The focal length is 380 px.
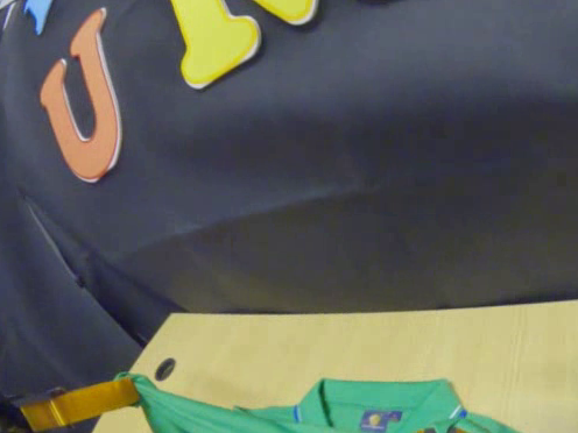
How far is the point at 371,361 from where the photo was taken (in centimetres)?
37.3

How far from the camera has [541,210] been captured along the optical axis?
25.2cm

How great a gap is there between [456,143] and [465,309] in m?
0.224

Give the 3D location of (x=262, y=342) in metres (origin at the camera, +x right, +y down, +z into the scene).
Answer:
(-0.047, 0.199, 0.514)

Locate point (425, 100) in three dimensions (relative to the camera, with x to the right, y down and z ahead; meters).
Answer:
(0.093, -0.100, 0.253)

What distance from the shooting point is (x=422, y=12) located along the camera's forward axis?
0.218 metres

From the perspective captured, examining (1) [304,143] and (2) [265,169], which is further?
(2) [265,169]

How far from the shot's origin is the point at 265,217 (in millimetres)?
427

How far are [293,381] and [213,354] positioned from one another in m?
0.197

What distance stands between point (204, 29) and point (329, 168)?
0.213 metres

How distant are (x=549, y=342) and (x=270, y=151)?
339mm

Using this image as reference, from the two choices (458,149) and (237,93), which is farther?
(237,93)

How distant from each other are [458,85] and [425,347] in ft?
0.953

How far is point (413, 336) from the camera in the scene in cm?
37.2

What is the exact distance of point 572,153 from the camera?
210mm

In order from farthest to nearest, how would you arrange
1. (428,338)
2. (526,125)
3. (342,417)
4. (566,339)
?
(428,338) > (342,417) > (566,339) > (526,125)

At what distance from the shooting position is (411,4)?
218mm

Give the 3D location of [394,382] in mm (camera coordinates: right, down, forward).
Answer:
(94, 183, 321)

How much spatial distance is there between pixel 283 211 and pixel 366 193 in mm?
104

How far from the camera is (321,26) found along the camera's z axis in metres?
0.266

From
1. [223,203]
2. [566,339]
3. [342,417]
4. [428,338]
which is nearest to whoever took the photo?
[566,339]

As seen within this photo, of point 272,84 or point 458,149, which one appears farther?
point 272,84

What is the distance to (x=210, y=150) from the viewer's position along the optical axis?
411 mm
